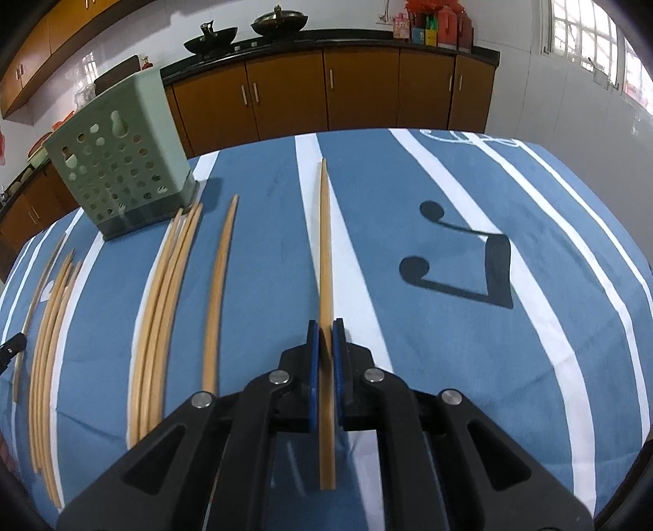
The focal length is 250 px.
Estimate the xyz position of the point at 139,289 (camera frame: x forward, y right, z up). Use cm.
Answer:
(15.7, -14.5, -1.8)

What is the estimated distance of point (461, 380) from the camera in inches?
4.22

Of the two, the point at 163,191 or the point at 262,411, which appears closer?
the point at 262,411

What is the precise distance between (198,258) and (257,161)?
144 mm

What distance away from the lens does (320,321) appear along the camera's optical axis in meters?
0.133

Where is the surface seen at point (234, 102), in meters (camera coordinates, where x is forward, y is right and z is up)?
(0.990, -0.453, 0.813)

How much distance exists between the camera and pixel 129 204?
0.601 ft

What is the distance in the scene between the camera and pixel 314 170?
0.783 feet

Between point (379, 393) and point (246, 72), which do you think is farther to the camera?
point (246, 72)

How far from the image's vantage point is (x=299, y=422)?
6.4 cm

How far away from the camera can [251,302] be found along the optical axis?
0.146 meters

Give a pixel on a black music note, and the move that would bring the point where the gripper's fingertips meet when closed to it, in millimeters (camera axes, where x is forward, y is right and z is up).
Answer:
(499, 270), offset (20, 124, 34)

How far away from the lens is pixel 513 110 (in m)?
1.012

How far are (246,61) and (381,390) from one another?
1.323 meters

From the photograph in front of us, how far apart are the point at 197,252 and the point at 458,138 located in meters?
0.367

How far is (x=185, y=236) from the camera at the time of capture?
0.603ft

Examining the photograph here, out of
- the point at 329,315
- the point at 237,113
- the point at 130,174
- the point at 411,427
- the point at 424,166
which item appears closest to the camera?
the point at 411,427

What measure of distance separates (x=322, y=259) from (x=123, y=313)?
158mm
